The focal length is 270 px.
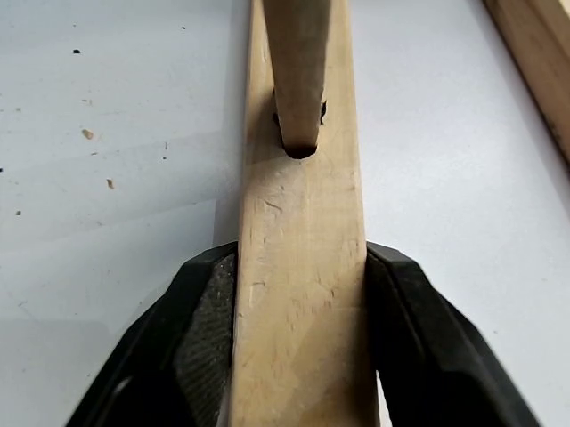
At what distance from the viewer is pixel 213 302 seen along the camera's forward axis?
0.219ft

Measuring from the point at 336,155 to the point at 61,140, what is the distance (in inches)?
4.02

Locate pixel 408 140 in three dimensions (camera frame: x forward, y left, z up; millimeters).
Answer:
(117, -50, 39)

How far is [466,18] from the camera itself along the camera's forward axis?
14.0 cm

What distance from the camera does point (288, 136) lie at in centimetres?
8.1

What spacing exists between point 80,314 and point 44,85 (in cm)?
9.3

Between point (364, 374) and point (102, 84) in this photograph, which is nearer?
point (364, 374)

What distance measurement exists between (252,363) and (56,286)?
2.71 inches

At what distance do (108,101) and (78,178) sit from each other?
34mm

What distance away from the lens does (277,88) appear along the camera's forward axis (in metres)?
0.061

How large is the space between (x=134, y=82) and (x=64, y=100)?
2.8 centimetres

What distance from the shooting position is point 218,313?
0.070 metres

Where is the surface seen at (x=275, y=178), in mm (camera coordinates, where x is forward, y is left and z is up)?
(88, 6, 17)

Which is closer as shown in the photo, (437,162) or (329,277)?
(329,277)

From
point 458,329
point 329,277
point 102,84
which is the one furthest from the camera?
point 102,84

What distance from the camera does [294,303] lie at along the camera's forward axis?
0.079 m

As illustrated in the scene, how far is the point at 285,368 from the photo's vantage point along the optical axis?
7.4 cm

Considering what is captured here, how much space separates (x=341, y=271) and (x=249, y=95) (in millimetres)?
70

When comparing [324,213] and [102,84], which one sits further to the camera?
[102,84]

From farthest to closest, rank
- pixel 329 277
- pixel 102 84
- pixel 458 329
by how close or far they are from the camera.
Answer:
1. pixel 102 84
2. pixel 329 277
3. pixel 458 329

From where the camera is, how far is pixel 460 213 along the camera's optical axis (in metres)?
0.108

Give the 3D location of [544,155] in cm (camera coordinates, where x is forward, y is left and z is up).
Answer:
(12.4, -11.6, 3.5)

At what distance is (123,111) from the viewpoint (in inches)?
4.18
